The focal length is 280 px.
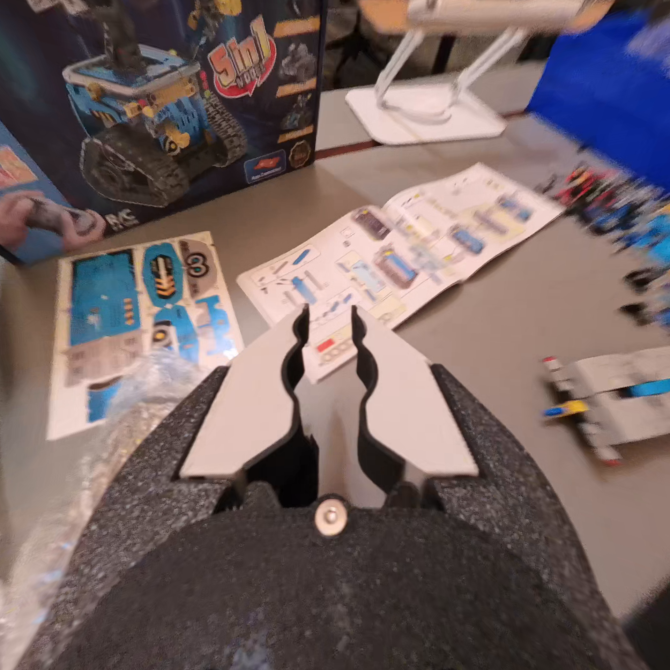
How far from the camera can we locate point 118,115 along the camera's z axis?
0.693ft

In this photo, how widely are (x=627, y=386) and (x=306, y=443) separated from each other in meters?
0.227

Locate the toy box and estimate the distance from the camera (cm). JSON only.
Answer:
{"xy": [156, 109], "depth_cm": 22.2}

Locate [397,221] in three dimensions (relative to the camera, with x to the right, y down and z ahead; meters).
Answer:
(0.069, -0.125, 0.311)

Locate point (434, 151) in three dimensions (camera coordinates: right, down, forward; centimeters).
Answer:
(14.3, -26.2, 40.1)

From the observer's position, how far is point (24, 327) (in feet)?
0.722

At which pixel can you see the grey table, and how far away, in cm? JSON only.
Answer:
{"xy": [489, 362], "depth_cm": 23.9}

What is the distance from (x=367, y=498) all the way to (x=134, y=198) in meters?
0.322

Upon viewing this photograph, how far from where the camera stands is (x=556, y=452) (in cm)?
20.6

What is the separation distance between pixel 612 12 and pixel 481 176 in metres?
0.872

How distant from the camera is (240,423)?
7.4cm

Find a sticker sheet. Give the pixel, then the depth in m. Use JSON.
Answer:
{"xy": [138, 319], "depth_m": 0.232}

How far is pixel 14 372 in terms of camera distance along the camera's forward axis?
0.663ft

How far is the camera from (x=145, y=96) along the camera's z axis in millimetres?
212

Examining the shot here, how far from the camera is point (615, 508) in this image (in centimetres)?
19.1

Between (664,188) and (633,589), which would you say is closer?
(633,589)

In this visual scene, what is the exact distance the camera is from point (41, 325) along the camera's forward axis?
222mm

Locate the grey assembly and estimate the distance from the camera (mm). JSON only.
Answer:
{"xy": [616, 395], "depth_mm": 195}

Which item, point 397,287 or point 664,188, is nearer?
point 397,287

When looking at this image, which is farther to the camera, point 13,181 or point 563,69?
point 563,69

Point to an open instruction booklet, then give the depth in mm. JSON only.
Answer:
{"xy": [399, 261], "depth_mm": 264}

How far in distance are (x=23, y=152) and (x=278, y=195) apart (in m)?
0.202
